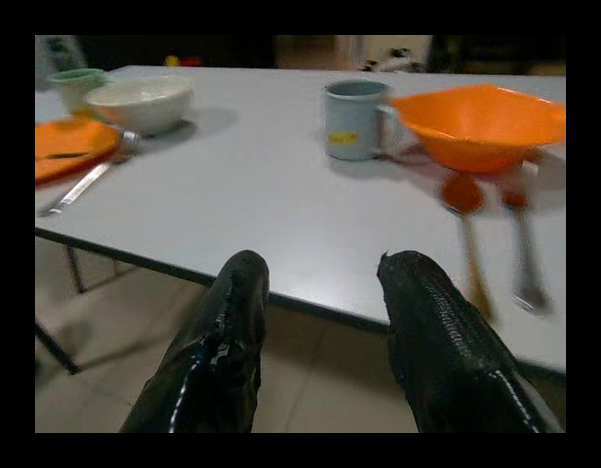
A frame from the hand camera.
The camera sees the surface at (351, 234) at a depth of 12.3 in.
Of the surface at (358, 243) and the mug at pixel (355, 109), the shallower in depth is the surface at (358, 243).
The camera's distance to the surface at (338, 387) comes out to 34.3 in.
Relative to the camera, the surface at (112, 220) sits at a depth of 13.9 in.
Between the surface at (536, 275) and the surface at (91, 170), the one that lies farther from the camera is the surface at (91, 170).
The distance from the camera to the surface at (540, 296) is 9.4 in.
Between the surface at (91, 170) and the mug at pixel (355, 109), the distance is 13.7 in.
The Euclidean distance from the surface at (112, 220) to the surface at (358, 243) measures 10.0 in.
